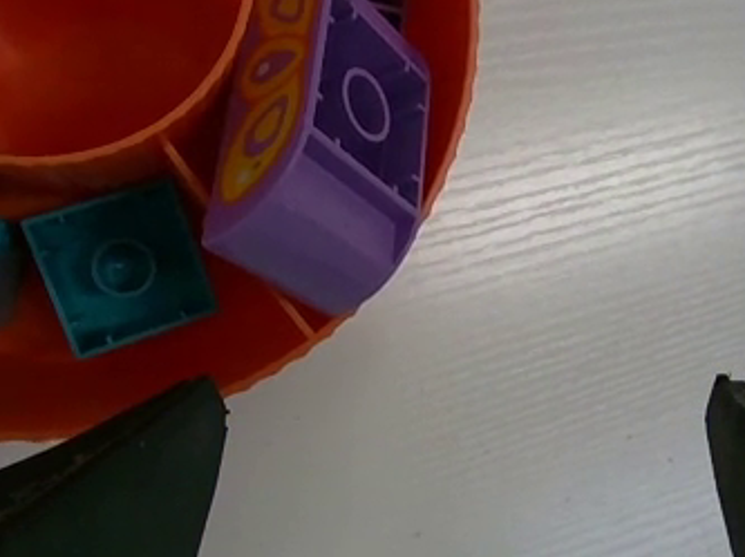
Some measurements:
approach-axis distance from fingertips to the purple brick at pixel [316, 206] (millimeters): 15
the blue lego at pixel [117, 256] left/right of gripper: left
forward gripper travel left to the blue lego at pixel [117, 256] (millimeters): 38
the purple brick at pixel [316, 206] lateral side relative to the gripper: left
